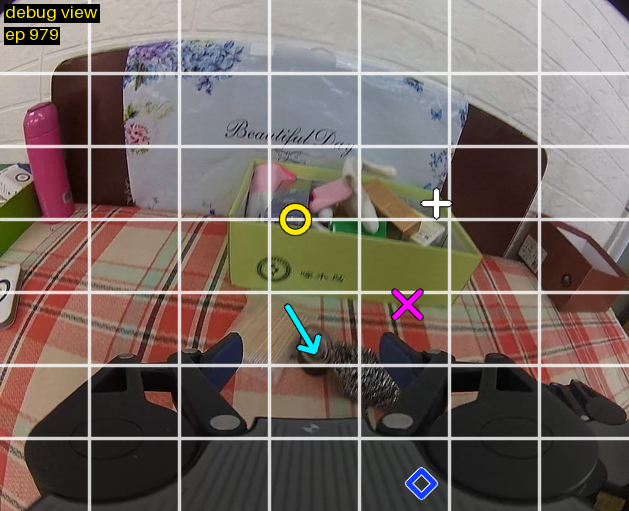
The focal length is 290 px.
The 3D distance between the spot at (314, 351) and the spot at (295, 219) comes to 12.2 cm.
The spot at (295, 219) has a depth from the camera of 26.9 cm.
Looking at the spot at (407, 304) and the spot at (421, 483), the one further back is the spot at (407, 304).
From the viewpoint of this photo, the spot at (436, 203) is 40.4 cm away.
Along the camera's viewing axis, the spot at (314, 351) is 25.3 cm out.
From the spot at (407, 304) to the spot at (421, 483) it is 32.0 cm.
